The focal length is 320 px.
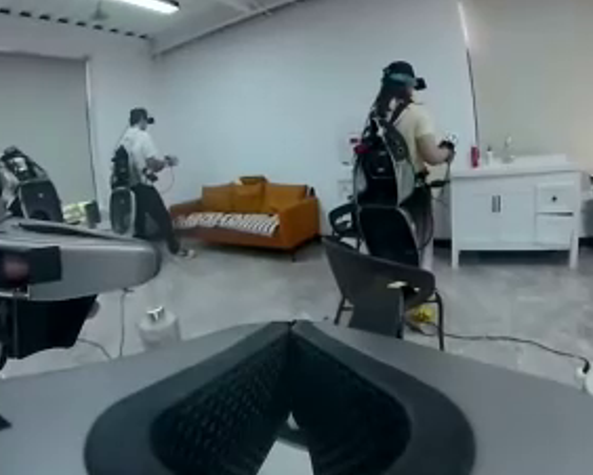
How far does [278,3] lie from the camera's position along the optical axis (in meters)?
2.69

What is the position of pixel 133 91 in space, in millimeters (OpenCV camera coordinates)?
(-2226, -1885, 3689)

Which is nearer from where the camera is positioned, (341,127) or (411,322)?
(411,322)

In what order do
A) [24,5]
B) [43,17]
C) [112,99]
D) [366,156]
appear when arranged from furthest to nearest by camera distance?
[112,99], [43,17], [24,5], [366,156]

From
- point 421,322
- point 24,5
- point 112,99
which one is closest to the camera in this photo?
point 421,322

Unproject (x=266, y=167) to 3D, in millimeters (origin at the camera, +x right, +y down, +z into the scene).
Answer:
(-347, -782, 3494)

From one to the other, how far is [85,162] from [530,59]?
4971 millimetres

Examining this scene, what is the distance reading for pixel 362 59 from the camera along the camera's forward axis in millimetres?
2675

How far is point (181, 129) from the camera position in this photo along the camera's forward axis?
3935 mm

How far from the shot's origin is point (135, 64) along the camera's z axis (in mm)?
3601

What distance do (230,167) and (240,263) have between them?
4.304ft

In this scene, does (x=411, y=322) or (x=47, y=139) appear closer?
(x=411, y=322)

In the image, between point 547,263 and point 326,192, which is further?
point 326,192

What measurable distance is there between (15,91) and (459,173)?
4.48 metres

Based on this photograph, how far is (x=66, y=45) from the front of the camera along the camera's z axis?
2.80 metres

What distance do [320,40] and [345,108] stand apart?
0.76m

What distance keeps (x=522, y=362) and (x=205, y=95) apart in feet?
13.00

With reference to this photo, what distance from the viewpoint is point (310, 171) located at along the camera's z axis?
3264 millimetres

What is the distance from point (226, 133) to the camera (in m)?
3.61

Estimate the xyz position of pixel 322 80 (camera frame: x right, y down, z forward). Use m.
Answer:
(0.266, -1.557, 2.908)

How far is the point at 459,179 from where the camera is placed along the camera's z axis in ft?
7.30

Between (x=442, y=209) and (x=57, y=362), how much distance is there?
313.0cm

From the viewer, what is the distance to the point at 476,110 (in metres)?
2.46
